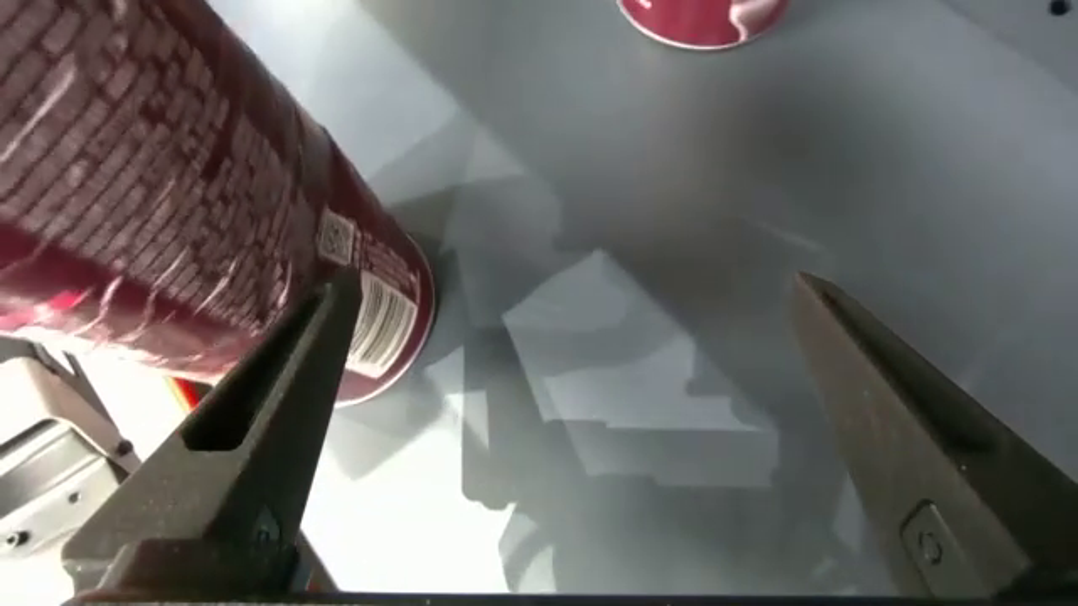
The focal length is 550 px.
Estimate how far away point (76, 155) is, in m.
0.07
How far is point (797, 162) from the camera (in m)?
0.20
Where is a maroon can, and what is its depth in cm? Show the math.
Position in the image: (686, 27)
Opposite edges: (634, 25), (772, 25)
Span in the image = 772 - 634 = 138 px
Real span ~ 5.2 cm
Distance from the camera = focal length * real span / span in the image = 550 * 5.2 / 138 = 20.7 cm
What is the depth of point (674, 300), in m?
0.19
